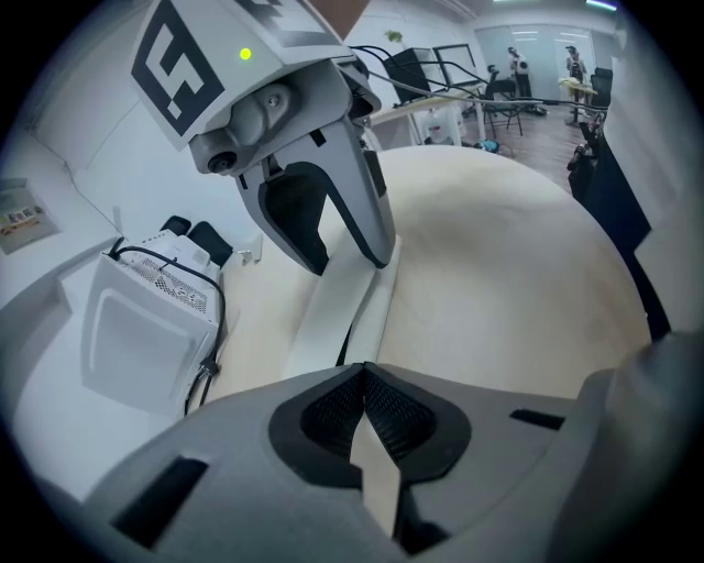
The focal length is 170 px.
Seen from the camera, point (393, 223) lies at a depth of 11.0 centimeters.
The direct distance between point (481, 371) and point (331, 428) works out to 9.1 centimeters.
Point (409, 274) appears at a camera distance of 14.7 centimeters.
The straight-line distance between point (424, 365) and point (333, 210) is 29.4 centimeters.
